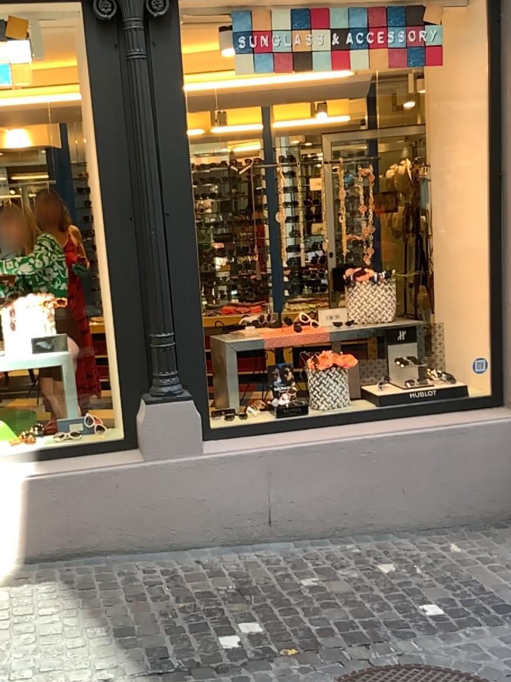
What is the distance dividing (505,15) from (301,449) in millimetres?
2396

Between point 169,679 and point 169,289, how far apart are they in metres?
2.00

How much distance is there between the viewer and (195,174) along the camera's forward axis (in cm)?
497

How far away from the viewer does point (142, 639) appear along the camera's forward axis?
3786 mm

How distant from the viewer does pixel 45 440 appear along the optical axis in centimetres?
481

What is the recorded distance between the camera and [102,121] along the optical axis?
14.9 ft

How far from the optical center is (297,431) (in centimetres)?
495

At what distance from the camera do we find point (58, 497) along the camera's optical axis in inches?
181

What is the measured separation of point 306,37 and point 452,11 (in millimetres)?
862

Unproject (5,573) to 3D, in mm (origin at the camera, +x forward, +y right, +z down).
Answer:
(4489, -1207, 1119)

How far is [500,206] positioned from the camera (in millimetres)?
4986

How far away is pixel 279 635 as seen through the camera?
3.82 m

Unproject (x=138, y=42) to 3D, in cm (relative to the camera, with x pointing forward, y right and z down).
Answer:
(451, -55, -140)

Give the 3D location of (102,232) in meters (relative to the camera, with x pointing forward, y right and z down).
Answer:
(4.64, -0.75, -0.53)

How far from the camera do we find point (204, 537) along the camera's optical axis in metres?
4.83
